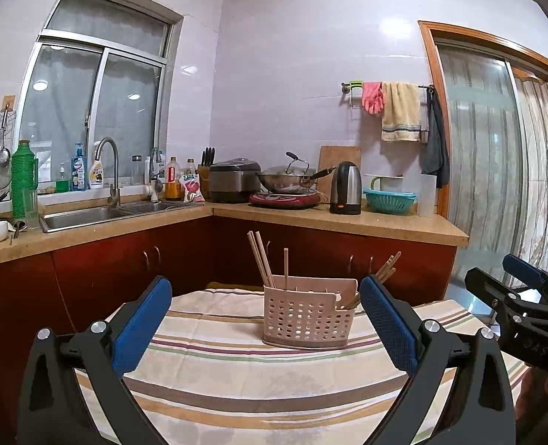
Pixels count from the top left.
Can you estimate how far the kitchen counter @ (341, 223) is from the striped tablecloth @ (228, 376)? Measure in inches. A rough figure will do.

about 25 in

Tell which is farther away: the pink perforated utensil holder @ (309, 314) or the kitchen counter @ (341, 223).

the kitchen counter

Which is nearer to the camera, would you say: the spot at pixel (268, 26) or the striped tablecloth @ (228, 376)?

the striped tablecloth @ (228, 376)

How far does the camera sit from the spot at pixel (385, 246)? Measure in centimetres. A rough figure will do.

about 77 cm

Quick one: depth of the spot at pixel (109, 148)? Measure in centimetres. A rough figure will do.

about 109 cm

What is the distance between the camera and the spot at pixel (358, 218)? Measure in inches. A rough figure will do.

about 36 in

